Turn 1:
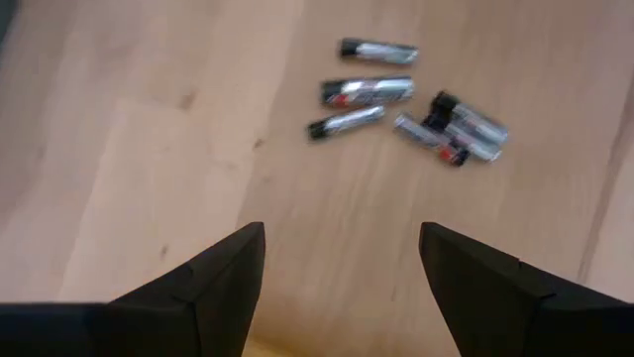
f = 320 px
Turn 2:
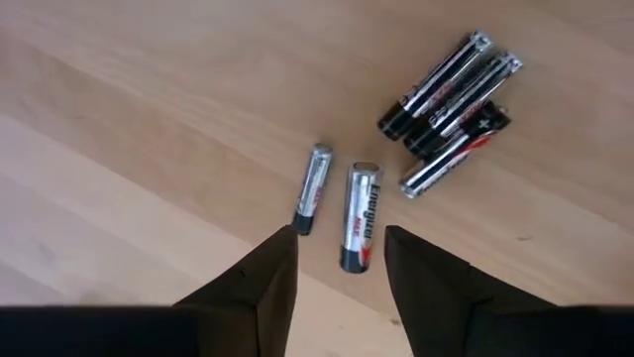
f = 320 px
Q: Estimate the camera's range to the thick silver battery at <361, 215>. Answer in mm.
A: Approximately 128 mm.
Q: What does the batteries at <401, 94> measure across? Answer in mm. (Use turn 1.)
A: About 14 mm, judging by the image.
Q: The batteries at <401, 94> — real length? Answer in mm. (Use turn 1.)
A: Approximately 50 mm.
